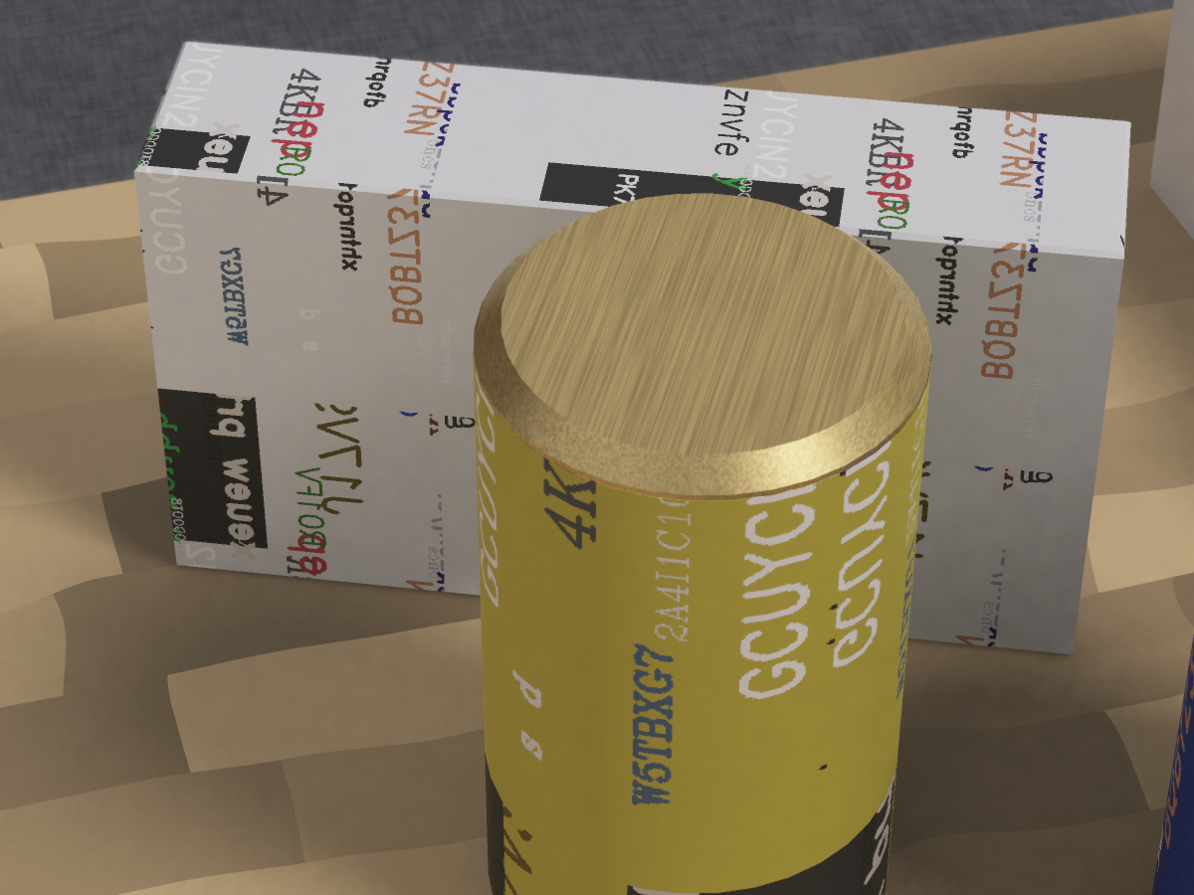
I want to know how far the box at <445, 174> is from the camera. 58.5 centimeters.
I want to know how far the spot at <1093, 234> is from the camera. 57.4 centimeters.
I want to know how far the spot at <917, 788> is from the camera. 60.9 centimeters.
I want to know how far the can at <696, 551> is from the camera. 49.7 centimeters.
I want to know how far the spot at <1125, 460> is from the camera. 67.0 centimeters.
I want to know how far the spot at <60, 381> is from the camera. 68.6 centimeters.
